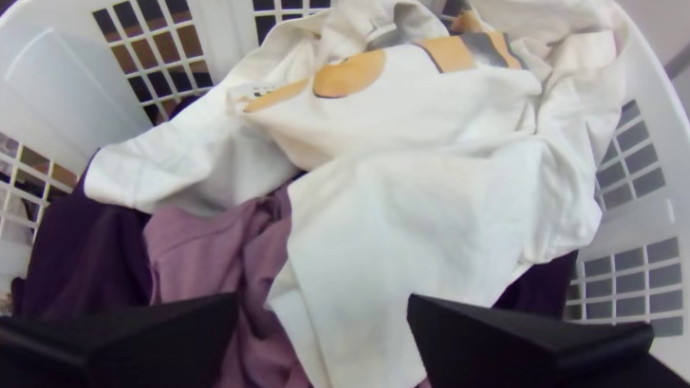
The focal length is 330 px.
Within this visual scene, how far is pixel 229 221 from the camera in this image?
0.15m

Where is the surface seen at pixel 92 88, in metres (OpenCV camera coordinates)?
(-0.218, -0.099, 0.214)

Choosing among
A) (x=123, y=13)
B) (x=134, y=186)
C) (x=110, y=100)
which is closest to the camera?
(x=134, y=186)

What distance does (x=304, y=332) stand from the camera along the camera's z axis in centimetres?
11.9

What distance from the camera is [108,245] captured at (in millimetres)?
128

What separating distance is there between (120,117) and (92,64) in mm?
67

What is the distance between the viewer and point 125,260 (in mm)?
130

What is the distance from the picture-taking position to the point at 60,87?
185 mm

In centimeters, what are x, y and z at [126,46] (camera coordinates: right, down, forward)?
(-17.3, -12.5, 20.4)

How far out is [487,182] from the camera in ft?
0.43

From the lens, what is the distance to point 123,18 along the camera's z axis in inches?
7.03

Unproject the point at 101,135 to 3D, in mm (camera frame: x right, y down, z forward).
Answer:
(-226, -60, 242)

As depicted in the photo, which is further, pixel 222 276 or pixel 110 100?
pixel 110 100

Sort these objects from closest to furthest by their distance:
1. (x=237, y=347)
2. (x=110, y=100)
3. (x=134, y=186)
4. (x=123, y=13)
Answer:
1. (x=237, y=347)
2. (x=134, y=186)
3. (x=123, y=13)
4. (x=110, y=100)

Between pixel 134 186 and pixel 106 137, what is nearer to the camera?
pixel 134 186

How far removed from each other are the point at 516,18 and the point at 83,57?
1.106 ft

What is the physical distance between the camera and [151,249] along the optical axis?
13.4 centimetres

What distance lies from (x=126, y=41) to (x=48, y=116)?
0.09 metres

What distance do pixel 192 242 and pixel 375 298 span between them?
84mm

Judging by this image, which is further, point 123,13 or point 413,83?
point 123,13

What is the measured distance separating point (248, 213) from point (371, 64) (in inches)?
3.67

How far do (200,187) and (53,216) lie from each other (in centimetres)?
12.6

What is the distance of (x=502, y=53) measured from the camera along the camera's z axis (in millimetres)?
164
